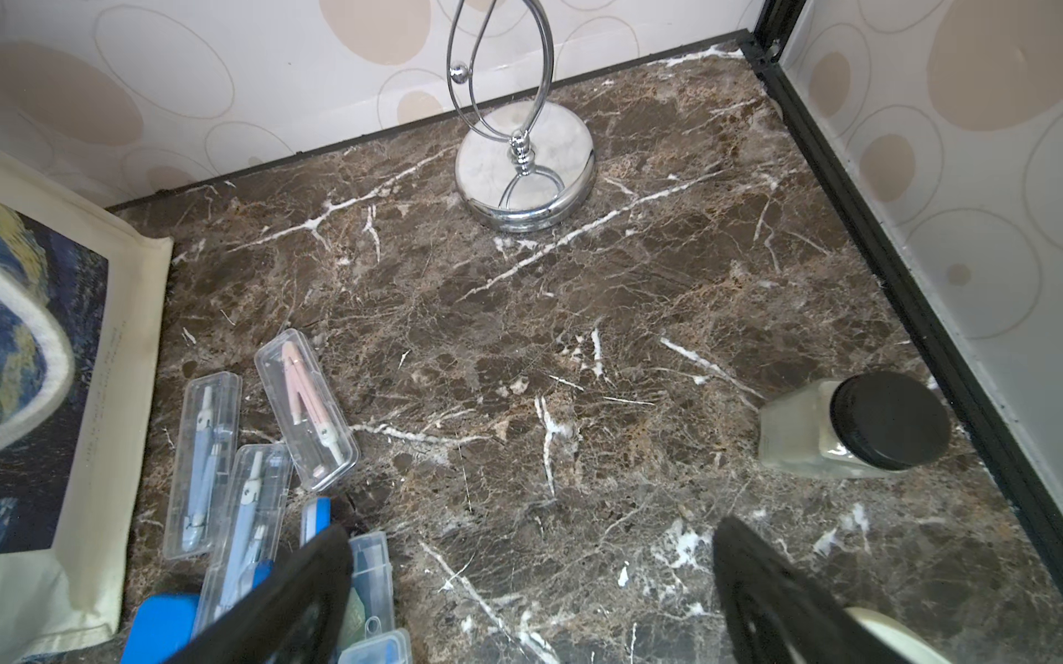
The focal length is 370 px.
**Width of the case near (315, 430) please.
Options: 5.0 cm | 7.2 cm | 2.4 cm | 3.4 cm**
5.0 cm

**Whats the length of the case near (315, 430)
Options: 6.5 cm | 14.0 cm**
14.0 cm

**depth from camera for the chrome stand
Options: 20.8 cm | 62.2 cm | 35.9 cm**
35.9 cm

